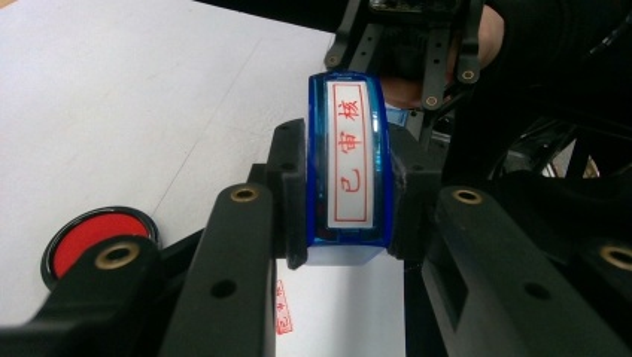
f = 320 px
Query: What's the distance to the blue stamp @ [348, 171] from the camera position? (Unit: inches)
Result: 3.7
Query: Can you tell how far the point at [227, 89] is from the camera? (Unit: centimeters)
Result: 36.7
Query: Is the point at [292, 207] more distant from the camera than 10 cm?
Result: No
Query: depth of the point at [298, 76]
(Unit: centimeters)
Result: 40.2
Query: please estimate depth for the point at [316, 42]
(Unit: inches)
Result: 18.1
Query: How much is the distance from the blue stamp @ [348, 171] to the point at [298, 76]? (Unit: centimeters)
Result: 33.4
